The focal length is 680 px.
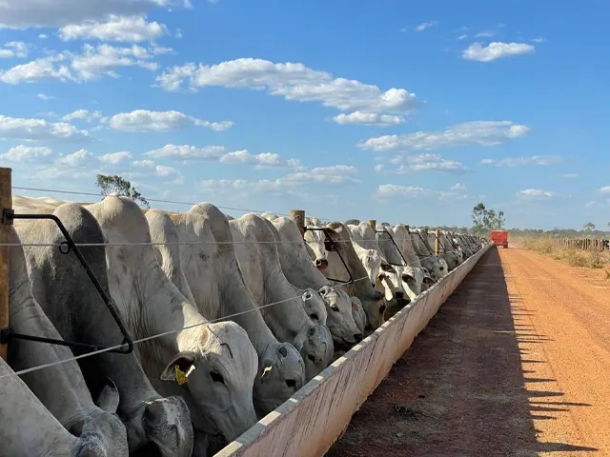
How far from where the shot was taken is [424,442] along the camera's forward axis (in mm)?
6797

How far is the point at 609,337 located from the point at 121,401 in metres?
11.2

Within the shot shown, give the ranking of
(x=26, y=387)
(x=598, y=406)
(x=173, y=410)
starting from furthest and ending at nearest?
1. (x=598, y=406)
2. (x=173, y=410)
3. (x=26, y=387)

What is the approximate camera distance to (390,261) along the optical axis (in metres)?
17.1

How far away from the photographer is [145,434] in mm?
4324

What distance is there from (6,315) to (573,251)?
4636 centimetres

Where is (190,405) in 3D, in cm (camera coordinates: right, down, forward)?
(-92, 142, 549)

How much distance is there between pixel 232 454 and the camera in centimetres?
366

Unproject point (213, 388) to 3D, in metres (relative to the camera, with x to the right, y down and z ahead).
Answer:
(-0.70, 1.24, 5.27)

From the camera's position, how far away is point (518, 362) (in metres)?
10.7

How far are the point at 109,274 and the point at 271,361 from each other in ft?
5.57

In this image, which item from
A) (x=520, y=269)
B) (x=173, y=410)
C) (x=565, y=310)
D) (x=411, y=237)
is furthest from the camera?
(x=520, y=269)

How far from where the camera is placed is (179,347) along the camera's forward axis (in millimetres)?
5613

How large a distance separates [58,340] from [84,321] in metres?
0.91

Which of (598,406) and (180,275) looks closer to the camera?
(180,275)

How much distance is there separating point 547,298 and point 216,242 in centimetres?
1516

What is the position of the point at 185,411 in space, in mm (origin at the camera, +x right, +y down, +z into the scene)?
(-786, 1205, 4488)

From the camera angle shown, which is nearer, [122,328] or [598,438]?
[122,328]

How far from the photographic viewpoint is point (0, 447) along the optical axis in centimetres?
338

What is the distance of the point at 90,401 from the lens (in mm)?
4223

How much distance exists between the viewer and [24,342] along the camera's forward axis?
14.3 feet

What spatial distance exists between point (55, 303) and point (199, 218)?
9.37 ft

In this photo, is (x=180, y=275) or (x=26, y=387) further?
(x=180, y=275)
